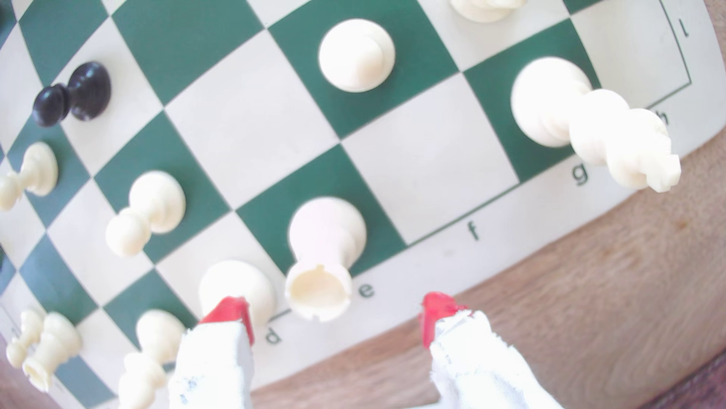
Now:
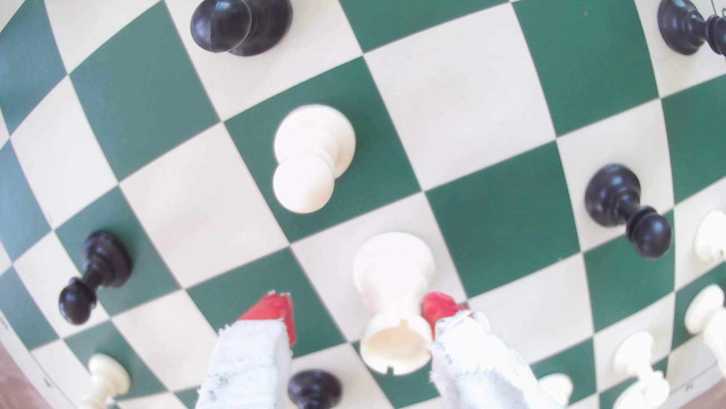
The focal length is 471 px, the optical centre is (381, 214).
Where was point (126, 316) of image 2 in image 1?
out of view
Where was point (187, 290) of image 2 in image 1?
[20, 22]
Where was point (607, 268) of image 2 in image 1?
out of view
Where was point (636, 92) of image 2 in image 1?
out of view
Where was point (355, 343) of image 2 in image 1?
[115, 15]
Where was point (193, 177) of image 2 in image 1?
out of view
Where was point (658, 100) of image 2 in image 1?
out of view
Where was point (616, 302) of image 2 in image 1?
out of view
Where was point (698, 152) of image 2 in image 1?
out of view
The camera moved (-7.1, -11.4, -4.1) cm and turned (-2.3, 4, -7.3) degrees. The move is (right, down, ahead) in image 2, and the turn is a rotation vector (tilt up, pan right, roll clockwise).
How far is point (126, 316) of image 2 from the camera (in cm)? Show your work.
Match in image 1: out of view, so can't triangulate
Depth ≈ 13.1 cm
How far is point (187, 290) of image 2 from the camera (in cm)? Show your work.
Match in image 1: (20, 22)
Lens distortion: too large to triangulate
Depth ≈ 12.7 cm
